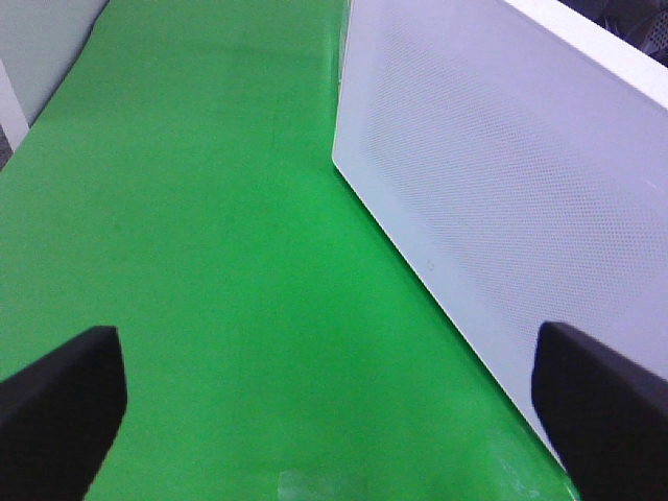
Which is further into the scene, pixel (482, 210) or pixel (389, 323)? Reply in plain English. Of pixel (482, 210) and pixel (389, 323), the one with the larger depth is pixel (389, 323).
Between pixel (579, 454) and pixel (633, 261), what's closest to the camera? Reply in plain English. Between pixel (579, 454) and pixel (633, 261), the one closer to the camera is pixel (579, 454).
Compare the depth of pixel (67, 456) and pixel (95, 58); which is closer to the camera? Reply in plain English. Weighing pixel (67, 456) against pixel (95, 58) for camera distance, the nearer is pixel (67, 456).
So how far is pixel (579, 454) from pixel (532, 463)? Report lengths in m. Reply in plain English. From pixel (579, 454) to pixel (532, 463) it is 0.283 m.
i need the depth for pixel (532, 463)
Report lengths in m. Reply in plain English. The photo places pixel (532, 463) at a depth of 0.349 m.
